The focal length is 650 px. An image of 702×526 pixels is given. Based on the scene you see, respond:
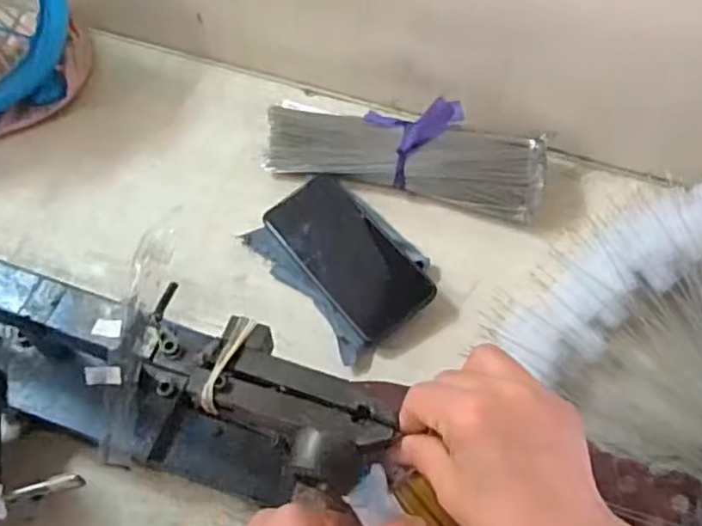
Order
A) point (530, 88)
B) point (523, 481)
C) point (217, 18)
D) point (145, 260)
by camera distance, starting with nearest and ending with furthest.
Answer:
point (523, 481) → point (145, 260) → point (530, 88) → point (217, 18)

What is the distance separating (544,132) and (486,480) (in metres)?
0.416

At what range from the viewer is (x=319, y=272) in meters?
0.576

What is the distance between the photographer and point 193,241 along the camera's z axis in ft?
1.974

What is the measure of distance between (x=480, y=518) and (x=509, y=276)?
30.7cm

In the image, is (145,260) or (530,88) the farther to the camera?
(530,88)

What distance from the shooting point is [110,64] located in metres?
0.700

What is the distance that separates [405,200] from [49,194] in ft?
1.134

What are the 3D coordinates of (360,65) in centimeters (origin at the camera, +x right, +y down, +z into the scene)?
(0.9, -19.9, 65.9)

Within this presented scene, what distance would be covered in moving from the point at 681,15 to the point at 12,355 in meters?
0.579

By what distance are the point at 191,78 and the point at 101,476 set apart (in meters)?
0.425

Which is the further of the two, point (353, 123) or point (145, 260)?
point (353, 123)

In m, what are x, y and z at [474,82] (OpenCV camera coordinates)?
(0.117, -0.172, 0.624)

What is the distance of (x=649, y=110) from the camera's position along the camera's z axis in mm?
590

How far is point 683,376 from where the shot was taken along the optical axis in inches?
21.07

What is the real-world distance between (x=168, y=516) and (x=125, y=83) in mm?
451

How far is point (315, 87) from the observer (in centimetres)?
69.1

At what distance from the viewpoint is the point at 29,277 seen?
15.67 inches

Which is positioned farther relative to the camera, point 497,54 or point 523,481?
point 497,54

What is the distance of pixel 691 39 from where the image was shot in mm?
532

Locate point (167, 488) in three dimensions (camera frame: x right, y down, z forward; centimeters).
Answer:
(-13.8, 17.0, 48.9)

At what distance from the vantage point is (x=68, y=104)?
669mm

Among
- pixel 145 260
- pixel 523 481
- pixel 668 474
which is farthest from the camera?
pixel 668 474
